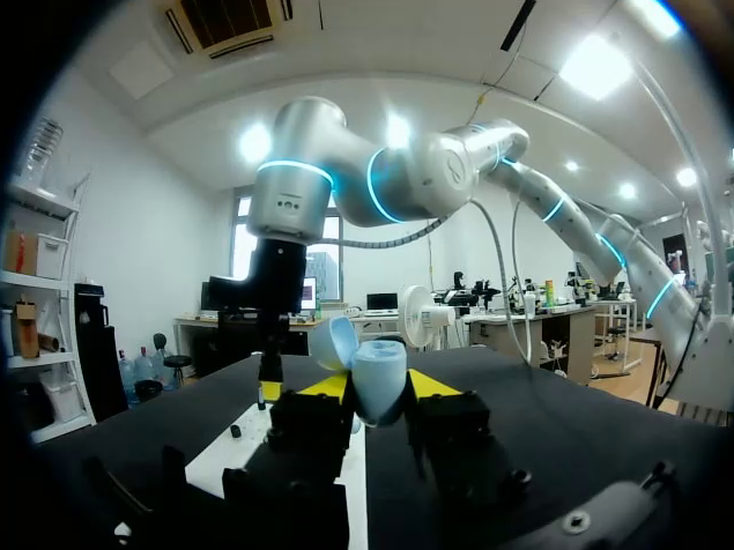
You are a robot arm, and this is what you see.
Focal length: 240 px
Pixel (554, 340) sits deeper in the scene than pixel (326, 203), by 1.12 m.
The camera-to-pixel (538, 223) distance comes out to 2.73 m.
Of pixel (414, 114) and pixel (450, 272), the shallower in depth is pixel (414, 114).
